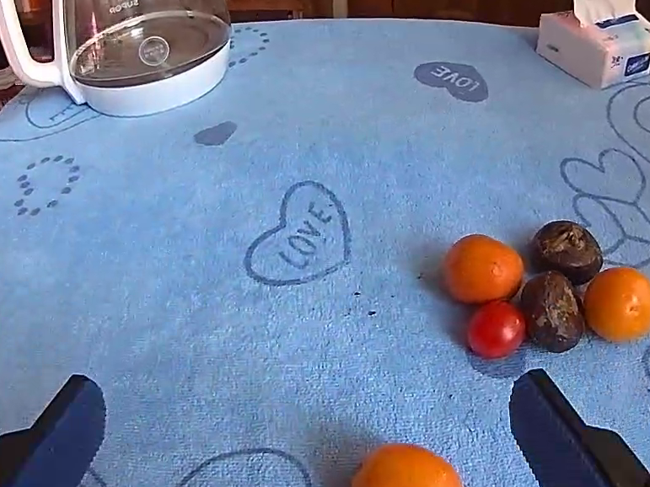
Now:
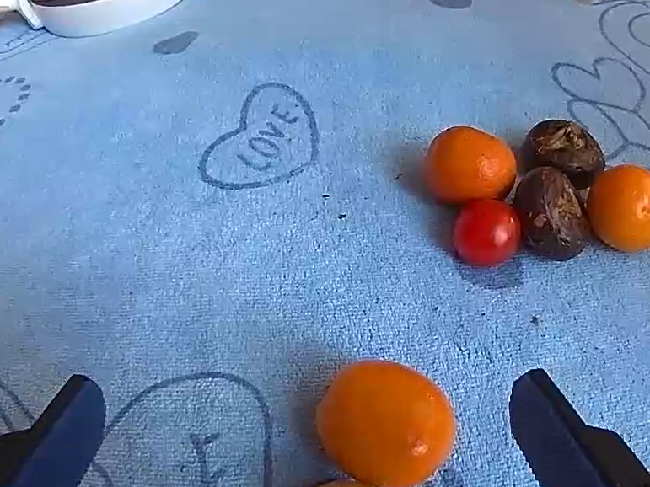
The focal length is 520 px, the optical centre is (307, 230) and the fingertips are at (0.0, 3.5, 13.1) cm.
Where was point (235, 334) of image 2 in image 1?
[281, 416]
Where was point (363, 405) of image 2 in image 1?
[388, 475]
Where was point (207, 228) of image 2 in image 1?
[254, 321]
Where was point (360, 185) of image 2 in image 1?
[387, 284]
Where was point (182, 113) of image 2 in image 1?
[226, 208]
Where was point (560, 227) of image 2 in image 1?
[558, 326]
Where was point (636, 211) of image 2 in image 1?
[625, 310]
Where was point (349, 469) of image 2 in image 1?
out of view
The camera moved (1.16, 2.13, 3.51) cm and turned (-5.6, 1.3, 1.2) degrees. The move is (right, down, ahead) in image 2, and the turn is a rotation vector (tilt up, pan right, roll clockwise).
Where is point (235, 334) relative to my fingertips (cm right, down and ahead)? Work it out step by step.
Match in image 1: (281, 416)
Lens distortion: small
Without the rotation = (281, 416) rotated by (5.6, -1.3, -1.2) degrees = (273, 361)
Parallax in x = 273 - 235 = 38 px
Pixels from centre = 273 - 307 = -34 px
Depth = (focal length * move right - pixels from centre * move ahead) / parallax = (520 * 1.16 - (-34) * 3.51) / 38 = (603.2 - (-119.34)) / 38 = 722.54 / 38 = 19.0 cm
Right of the camera = (x - centre x) * depth / focal length = (235 - 307) * 19.0 / 520 = -2.6 cm
Down from the camera = (y - centre y) * depth / focal length = (334 - 230) * 19.0 / 520 = 3.8 cm
From the fingertips = (right, down, depth) - fingertips = (-2.6, 3.8, 19.0) - (0.0, 3.5, 13.1) = (-2.6, 0.3, 5.9) cm
Would closing now pinch that exact spot? no
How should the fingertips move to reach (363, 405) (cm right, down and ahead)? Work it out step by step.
Match in image 1: (388, 475)
Lens distortion: too large to triangulate
Depth ≈ 13.8 cm
Right of the camera ≈ 1.6 cm
Down from the camera ≈ 4.9 cm
From the fingertips = (right, down, depth) - fingertips = (1.6, 4.9, 13.8) - (0.0, 3.5, 13.1) = (1.6, 1.4, 0.7) cm
Would closing now pinch that exact spot? maybe
